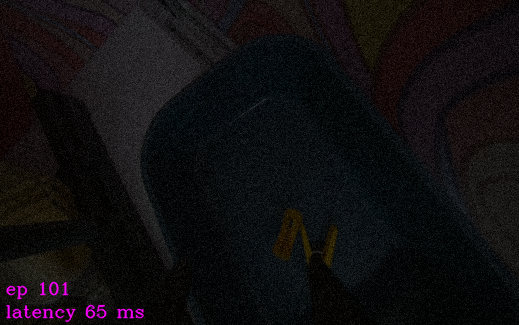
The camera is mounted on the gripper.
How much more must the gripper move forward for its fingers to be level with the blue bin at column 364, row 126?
Close to 0.061m.
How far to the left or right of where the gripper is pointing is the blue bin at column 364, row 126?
Looks like 0.078m right.
